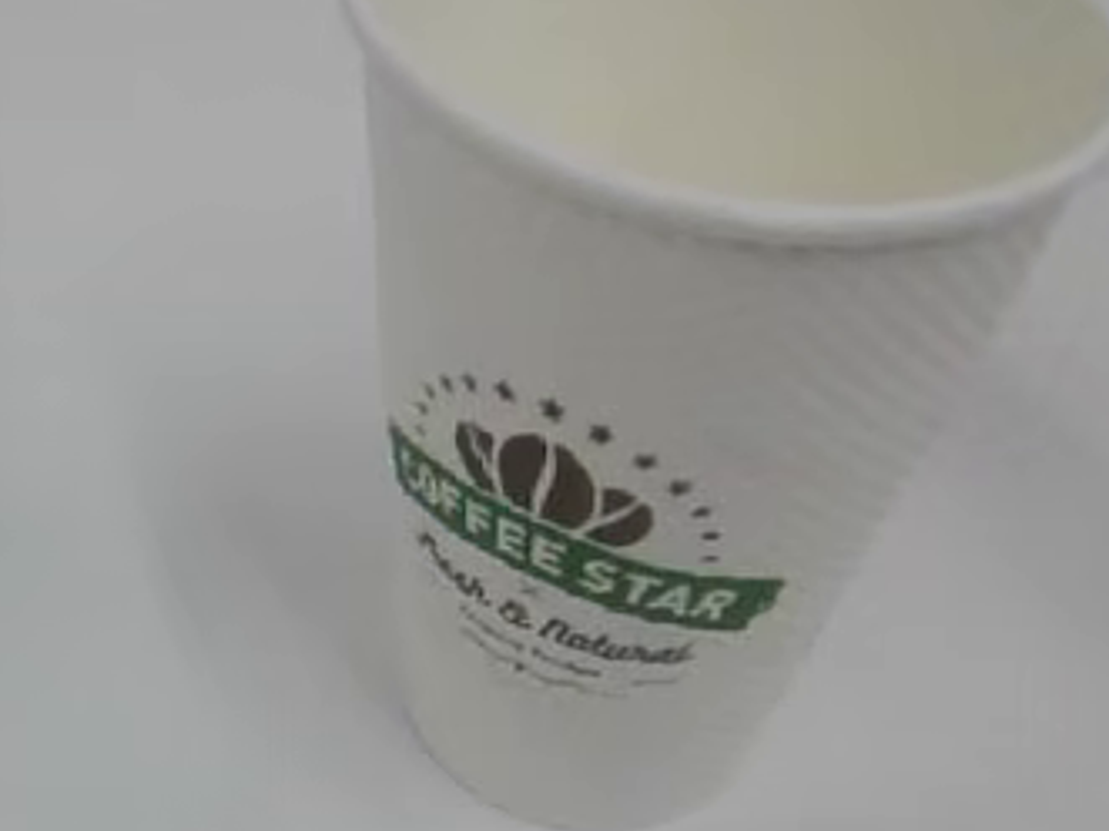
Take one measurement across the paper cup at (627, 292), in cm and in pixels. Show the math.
Physical size ≈ 7.5 cm
Edges: (370, 133), (911, 469)
Size in the image = √((911 − 370)² + (469 − 133)²) = 637 px
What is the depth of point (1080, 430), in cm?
31.6
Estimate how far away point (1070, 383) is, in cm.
32.6
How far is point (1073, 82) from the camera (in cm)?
18.4
